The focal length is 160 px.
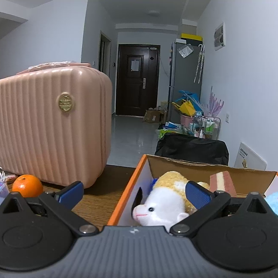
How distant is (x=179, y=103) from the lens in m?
2.556

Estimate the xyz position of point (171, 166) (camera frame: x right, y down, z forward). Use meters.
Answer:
(0.067, 0.057, 0.323)

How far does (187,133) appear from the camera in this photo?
2296 mm

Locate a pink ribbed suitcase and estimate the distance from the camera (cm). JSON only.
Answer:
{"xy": [48, 130], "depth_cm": 24.7}

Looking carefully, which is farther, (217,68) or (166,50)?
(166,50)

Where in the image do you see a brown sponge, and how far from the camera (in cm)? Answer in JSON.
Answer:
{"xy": [222, 181], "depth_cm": 20.0}

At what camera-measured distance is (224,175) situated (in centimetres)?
21.4

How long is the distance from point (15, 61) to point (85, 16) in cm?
165.5

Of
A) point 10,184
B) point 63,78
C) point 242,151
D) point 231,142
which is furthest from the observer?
point 231,142

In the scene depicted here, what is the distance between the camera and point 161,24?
3460mm

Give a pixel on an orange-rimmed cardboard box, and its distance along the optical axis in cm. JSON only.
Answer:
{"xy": [127, 194], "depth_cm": 20.1}

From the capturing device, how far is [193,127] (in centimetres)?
208.2

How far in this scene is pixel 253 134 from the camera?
40.50 inches

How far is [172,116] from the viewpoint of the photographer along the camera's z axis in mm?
2824

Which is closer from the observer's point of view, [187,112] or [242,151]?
[242,151]

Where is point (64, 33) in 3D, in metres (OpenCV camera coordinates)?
(-1.220, -1.758, 2.015)

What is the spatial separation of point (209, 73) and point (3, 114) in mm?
2514

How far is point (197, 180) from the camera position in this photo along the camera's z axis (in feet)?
1.045

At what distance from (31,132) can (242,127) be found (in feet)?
4.850

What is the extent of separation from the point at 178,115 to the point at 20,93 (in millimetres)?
2687
